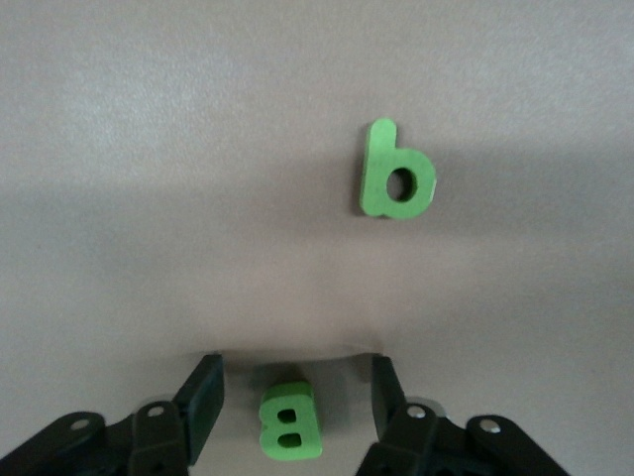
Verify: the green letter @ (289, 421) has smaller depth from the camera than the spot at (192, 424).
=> No
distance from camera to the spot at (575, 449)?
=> 6.4 inches, roughly.
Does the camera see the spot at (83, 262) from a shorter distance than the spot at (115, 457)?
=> No
